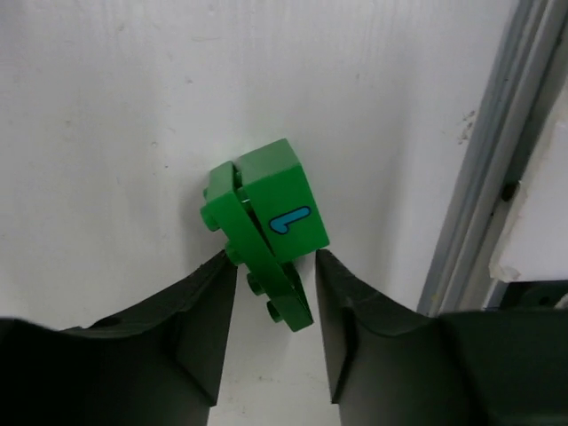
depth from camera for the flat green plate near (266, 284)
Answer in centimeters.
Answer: 11.9cm.
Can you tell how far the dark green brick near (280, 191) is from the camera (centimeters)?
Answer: 10.4cm.
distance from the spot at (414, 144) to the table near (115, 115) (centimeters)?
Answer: 11.0cm.
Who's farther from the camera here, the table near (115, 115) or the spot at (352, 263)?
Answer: The spot at (352, 263).
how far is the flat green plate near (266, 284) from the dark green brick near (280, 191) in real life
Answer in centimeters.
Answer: 3.5cm.
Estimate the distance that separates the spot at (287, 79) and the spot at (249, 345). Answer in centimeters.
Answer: 12.4cm.
